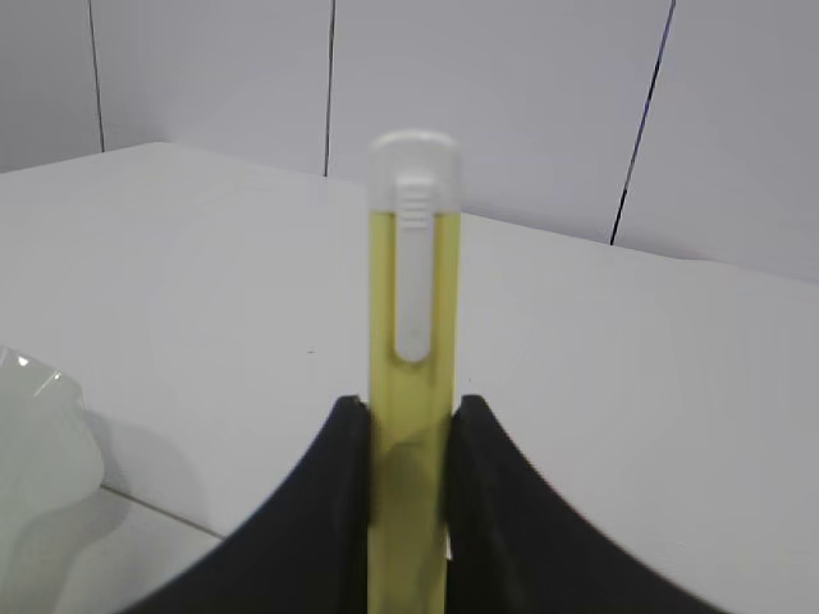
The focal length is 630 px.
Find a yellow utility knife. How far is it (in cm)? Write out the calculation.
Pixel: (413, 186)
Opposite edges: (370, 372), (453, 372)
Apparent size = 453 - 370 = 83 px
Physical size: about 1.4 cm
Distance from the camera = focal length * physical size / apparent size = 630 * 1.4 / 83 = 10.6 cm
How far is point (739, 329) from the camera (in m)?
0.58
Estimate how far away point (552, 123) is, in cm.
76.5
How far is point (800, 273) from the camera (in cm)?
72.7
